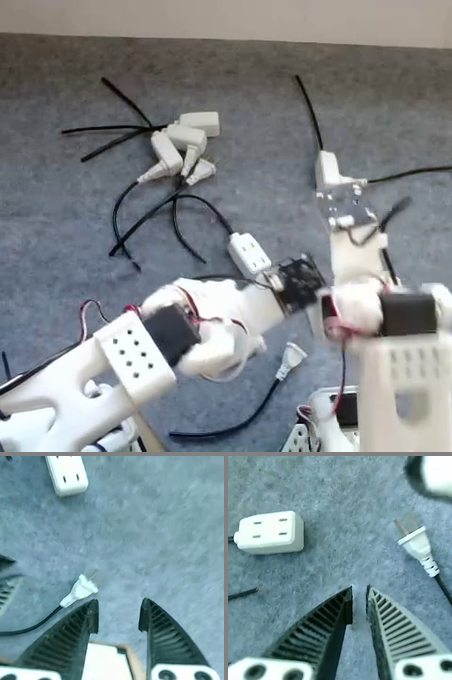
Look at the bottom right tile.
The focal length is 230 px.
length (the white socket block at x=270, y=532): 5.6 centimetres
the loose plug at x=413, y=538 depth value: 17.4 centimetres
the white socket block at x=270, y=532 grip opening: 3.1 centimetres
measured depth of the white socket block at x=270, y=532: 17.9 centimetres
